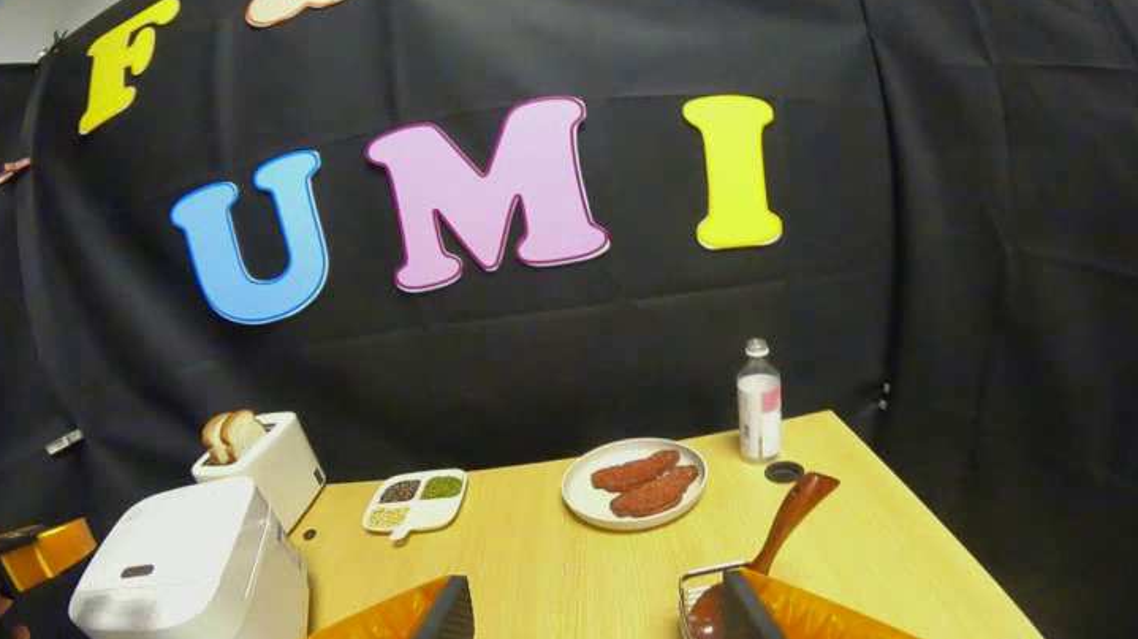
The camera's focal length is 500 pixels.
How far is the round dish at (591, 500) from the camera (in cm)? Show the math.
Real size ≈ 20.0 cm
Edge pixels: (561, 484), (705, 484)
Size in pixels = 705 − 561 = 144 px
Distance = focal length × real size ÷ size in pixels = 500 × 20.0 ÷ 144 = 69.4 cm
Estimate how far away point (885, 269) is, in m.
0.871
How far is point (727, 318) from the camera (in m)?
0.864
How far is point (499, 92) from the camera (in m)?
0.696
